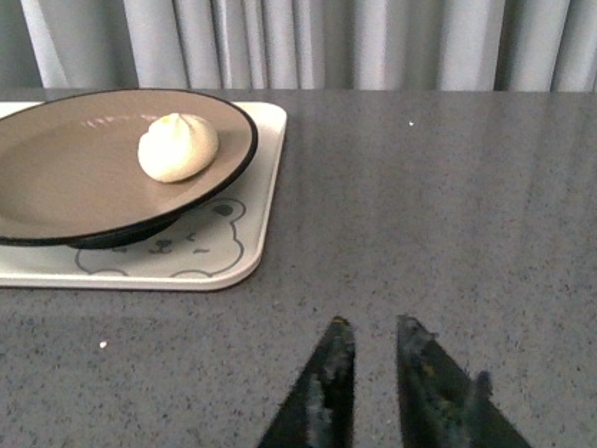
Guess how far the bun at 179,148 is from the lens. I need it in cm. Answer in JSON.
Answer:
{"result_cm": 40.8}
Tell me the distance from the viewpoint to the spot at pixel 528,415. I need it in cm. Answer in JSON.
Answer:
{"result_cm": 28.0}
Estimate the distance from the camera to the spot at pixel 302,384. I need it in cm. Answer in JSON.
Answer:
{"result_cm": 8.0}
The spot at pixel 222,295 is how far from the camera? I need it in cm. Answer in JSON.
Answer:
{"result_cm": 36.1}
Depth reading at the spot at pixel 382,262? I need it in cm. Answer in JSON.
Answer:
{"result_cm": 38.3}
